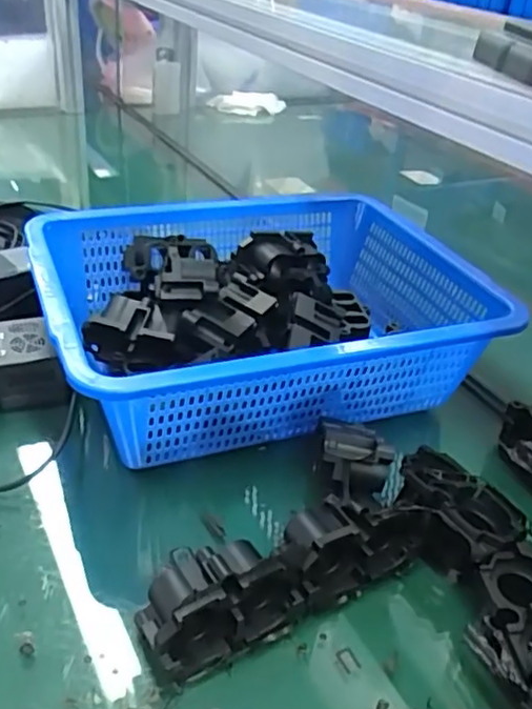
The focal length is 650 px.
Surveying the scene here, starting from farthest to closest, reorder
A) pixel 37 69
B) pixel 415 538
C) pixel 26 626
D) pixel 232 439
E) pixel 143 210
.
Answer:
1. pixel 37 69
2. pixel 143 210
3. pixel 232 439
4. pixel 415 538
5. pixel 26 626

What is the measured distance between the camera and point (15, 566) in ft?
1.47

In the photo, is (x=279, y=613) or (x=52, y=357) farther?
(x=52, y=357)

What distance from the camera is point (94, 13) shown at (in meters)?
1.95

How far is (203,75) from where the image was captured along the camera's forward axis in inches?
65.21

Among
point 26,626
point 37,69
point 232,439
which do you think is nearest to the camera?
point 26,626

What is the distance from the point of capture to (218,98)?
1.64 metres

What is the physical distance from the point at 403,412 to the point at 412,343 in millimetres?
126

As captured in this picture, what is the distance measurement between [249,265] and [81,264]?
0.584ft

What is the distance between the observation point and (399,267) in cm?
72.6

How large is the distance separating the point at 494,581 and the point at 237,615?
0.17 metres

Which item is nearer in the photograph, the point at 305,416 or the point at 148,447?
the point at 148,447

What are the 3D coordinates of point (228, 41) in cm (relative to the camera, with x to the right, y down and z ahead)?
(-8.9, -73.3, 156.5)

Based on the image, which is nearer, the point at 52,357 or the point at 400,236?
the point at 52,357

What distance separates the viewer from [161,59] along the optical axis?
1507 millimetres

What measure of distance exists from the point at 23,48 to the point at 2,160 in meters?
0.24

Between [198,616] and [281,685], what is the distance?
66 millimetres

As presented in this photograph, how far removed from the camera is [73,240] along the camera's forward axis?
674 mm

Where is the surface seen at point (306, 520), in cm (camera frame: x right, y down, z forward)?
(2.8, 11.7, 45.7)

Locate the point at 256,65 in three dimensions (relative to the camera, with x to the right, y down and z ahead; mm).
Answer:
(-25, -689, 1593)

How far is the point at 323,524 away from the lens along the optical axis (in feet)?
1.48

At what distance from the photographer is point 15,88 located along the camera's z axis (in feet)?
4.90

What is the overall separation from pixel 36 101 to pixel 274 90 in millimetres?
574
